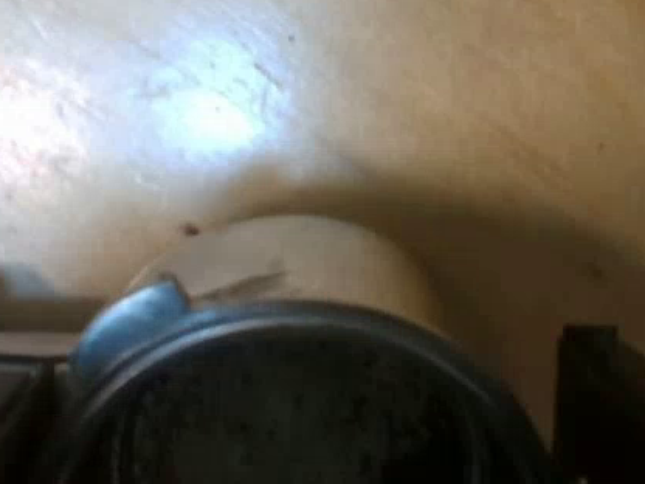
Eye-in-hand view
Which has the lower depth value, the point at [498, 90] or the point at [72, 444]?
the point at [72, 444]
Let me check the distance from the point at [337, 388] to the point at [537, 402]. Answer in centimeters. A rough figure will do.
3cm
Tell which is farther away: the point at [537, 402] or the point at [523, 441].
the point at [537, 402]
From where this photo was taken, how far away is the point at [337, 388], in centimeters? A rough figure will do.
13cm
How far from the camera would you say the point at [61, 317] is, in centimeters? A rough figure will do.
14cm
What is the distance between the camera and the point at [228, 90], in centimeters? A rough figure will do.
13cm
